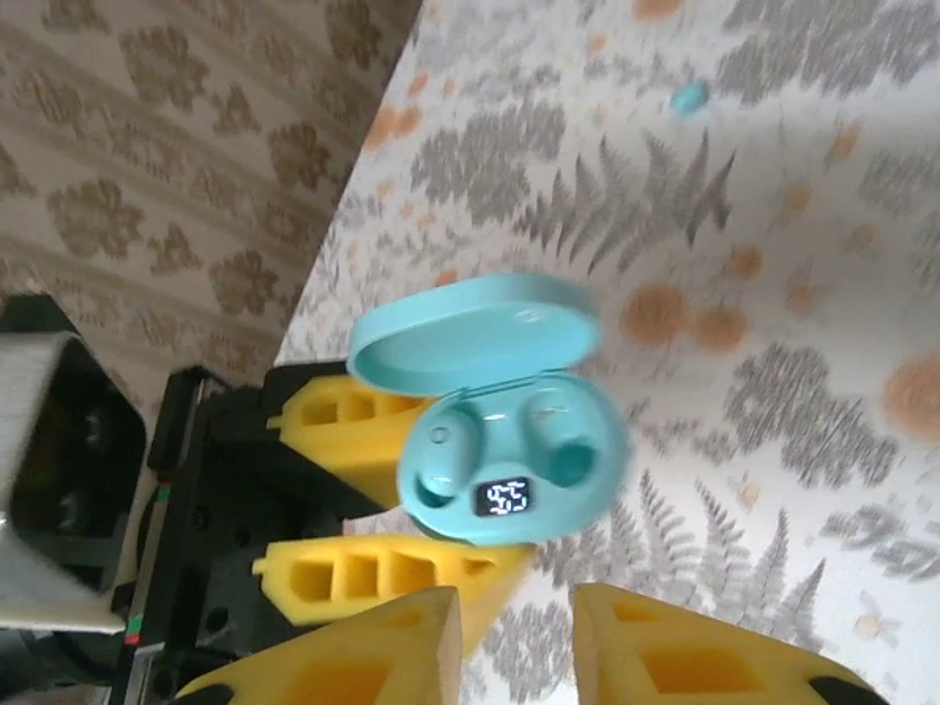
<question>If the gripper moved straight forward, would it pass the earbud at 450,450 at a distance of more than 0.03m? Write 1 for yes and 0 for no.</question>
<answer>0</answer>
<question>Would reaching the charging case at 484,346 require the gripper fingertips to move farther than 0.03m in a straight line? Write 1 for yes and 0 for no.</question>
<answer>1</answer>
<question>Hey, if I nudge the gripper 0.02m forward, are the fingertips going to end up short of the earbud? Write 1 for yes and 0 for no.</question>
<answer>1</answer>
